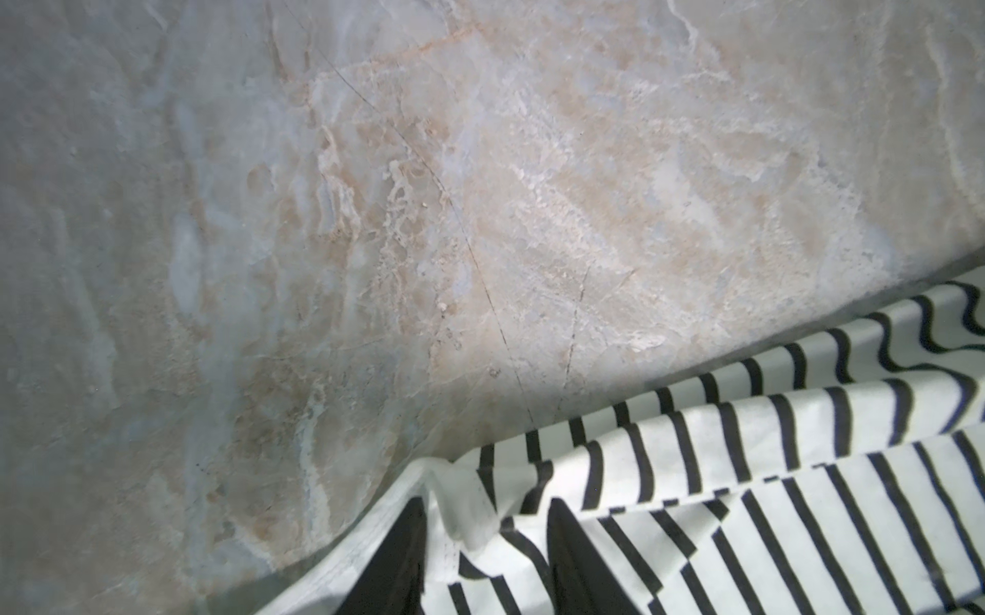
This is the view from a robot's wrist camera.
Left or right: which way must the jaws travel to line up with the cloth seen at 836,436?
=> right
Forward distance along the tool axis, fingertips to the cloth seen at 836,436?
=> ~2.7 centimetres
